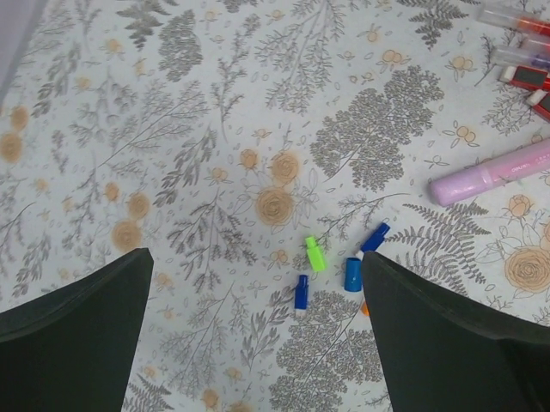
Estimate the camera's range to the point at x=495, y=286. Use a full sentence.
In this image, the depth of the point at x=495, y=286 is roughly 33.6 cm.
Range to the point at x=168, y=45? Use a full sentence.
The point at x=168, y=45 lies at roughly 39.6 cm from the camera.
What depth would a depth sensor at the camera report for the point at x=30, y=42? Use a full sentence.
The distance from the camera to the point at x=30, y=42 is 44.2 cm.
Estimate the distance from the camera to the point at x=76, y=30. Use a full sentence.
Judging by eye, the point at x=76, y=30 is 42.4 cm from the camera.
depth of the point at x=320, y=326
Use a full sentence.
Judging by eye, the point at x=320, y=326 is 37.8 cm from the camera.
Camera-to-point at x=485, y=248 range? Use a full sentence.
The depth at the point at x=485, y=248 is 33.5 cm.
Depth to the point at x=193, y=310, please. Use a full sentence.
From the viewpoint of this photo, the point at x=193, y=310 is 41.2 cm away.
